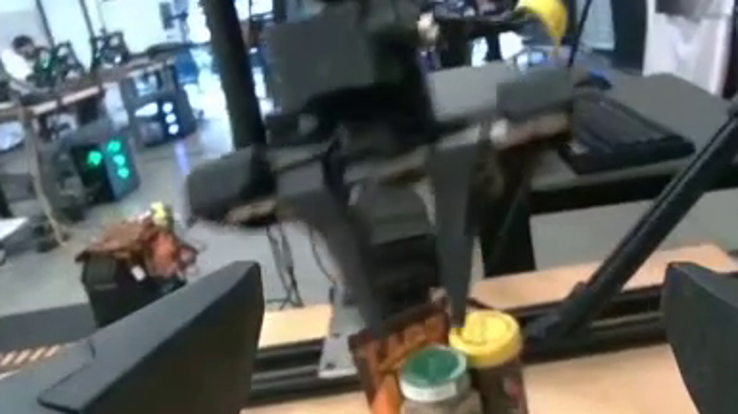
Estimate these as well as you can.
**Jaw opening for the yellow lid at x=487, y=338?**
around 0.05 metres

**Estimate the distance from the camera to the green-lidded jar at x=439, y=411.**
around 0.38 metres

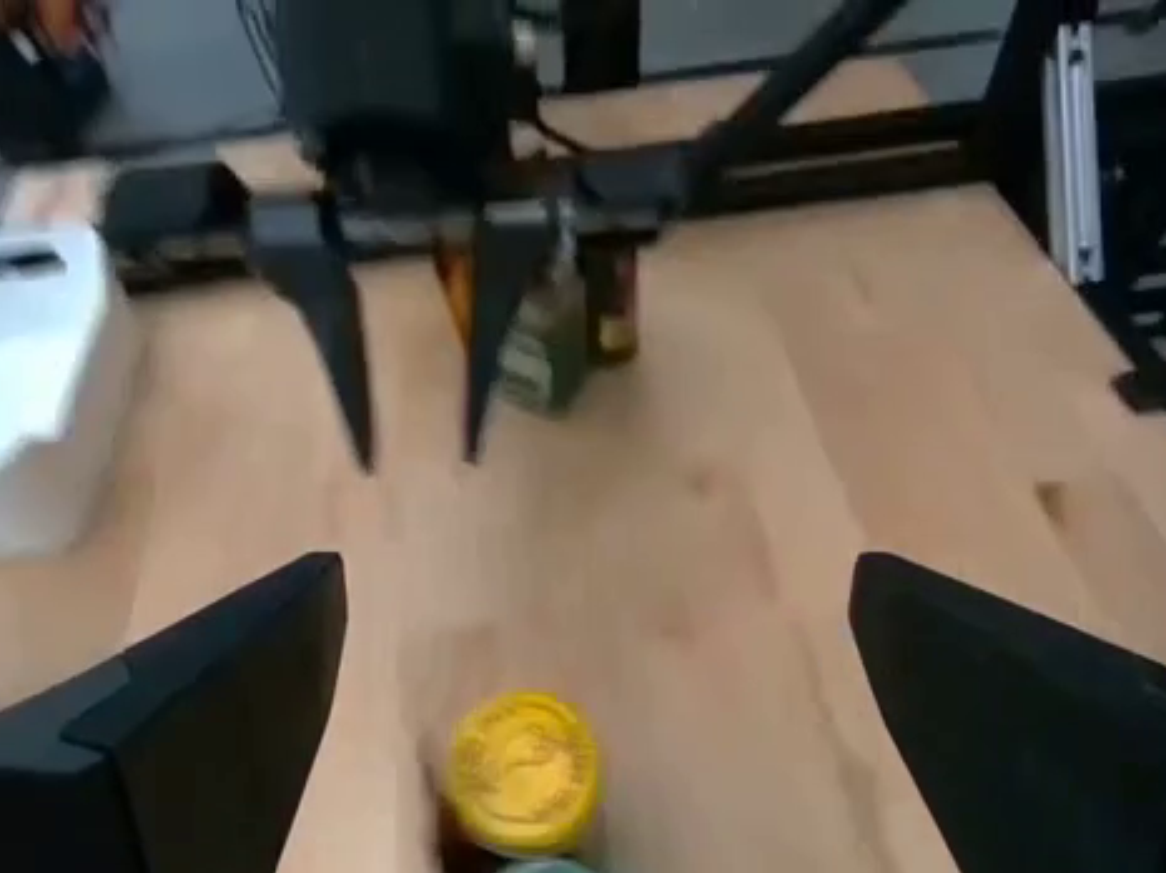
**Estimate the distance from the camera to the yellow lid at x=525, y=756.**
around 0.25 metres

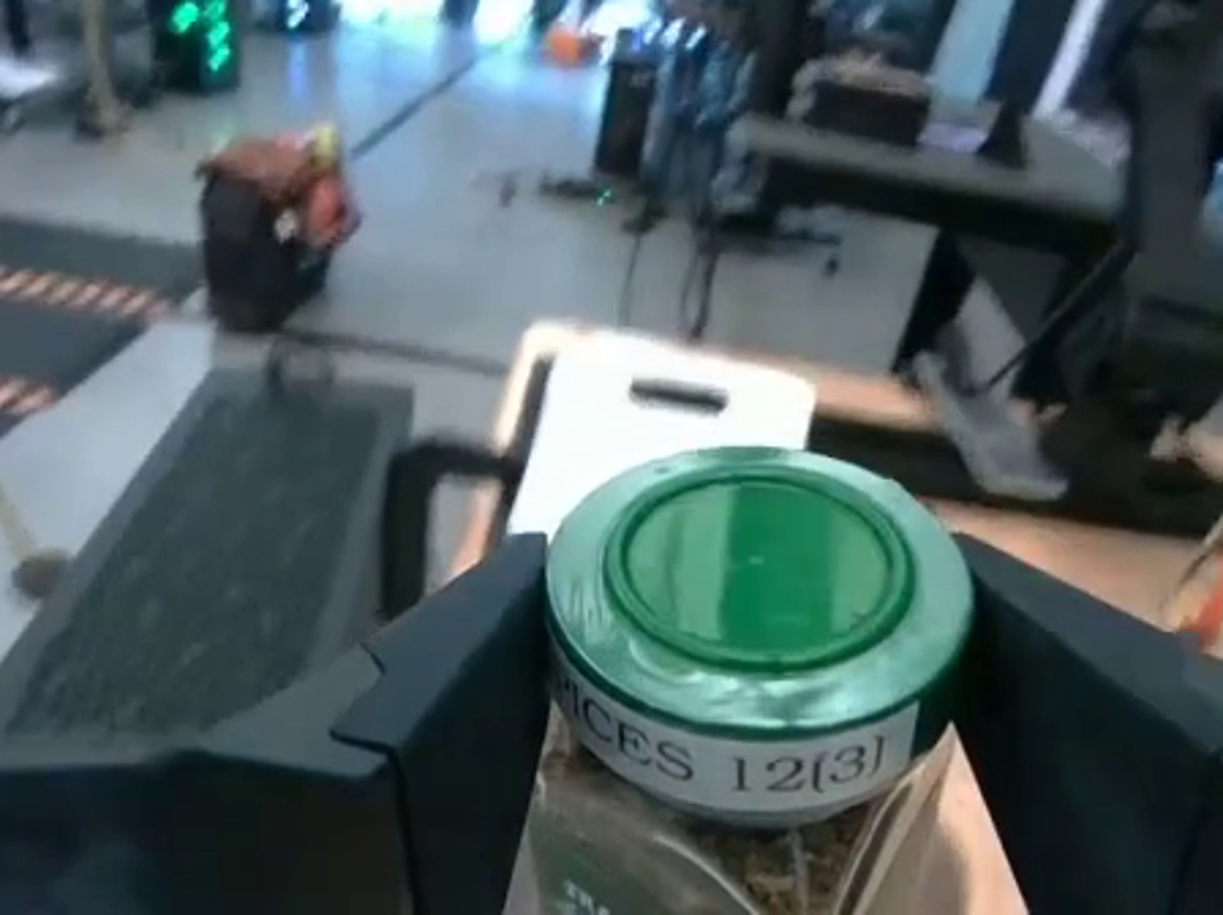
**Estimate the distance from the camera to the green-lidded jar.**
around 0.09 metres

